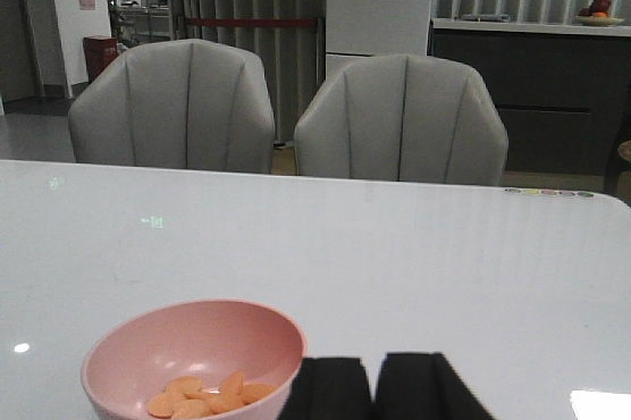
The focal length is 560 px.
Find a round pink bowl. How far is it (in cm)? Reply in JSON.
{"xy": [216, 337], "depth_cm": 41.4}
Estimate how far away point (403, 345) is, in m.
0.473
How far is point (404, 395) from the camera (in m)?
0.111
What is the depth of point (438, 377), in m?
0.115
